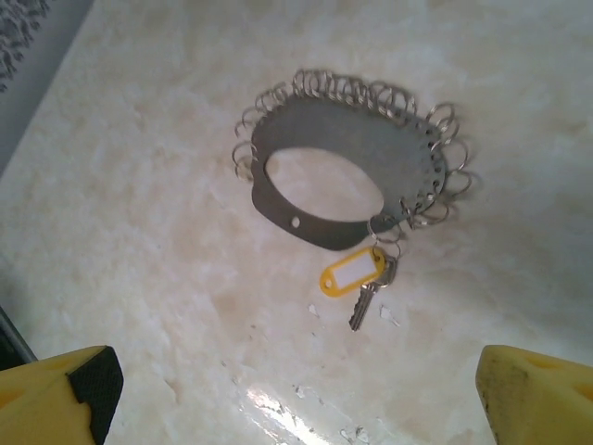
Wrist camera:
Prompt: how far behind pixel x=556, y=185, depth-wise, is pixel x=74, y=176 (cm)? No need to be exact.
Response: Around 27 cm, I think.

Prompt: Taking 11 cm as the threshold, is pixel x=388, y=171 beyond it from the camera? (Y/N)
Response: Y

Prompt: How far from the camera would you say pixel x=350, y=140 is (cm)? No need to be exact.
Response: The camera is 28 cm from pixel x=350, y=140.

Prompt: Which is nearer in depth, pixel x=266, y=167 or pixel x=331, y=315?
Response: That would be pixel x=331, y=315.

